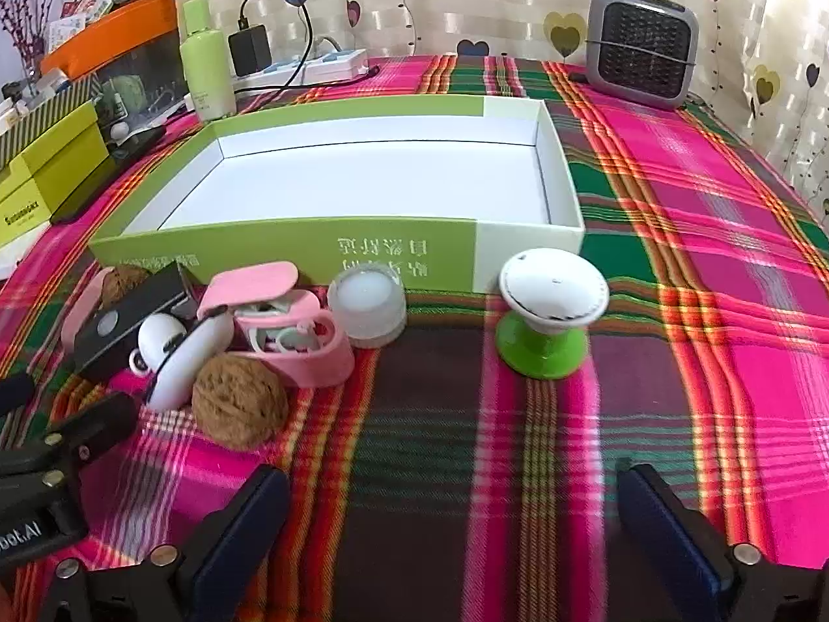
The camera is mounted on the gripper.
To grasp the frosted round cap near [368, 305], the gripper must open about 26 millimetres.
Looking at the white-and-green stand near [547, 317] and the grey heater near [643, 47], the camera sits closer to the white-and-green stand.
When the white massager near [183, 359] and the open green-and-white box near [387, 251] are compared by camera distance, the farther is the open green-and-white box.
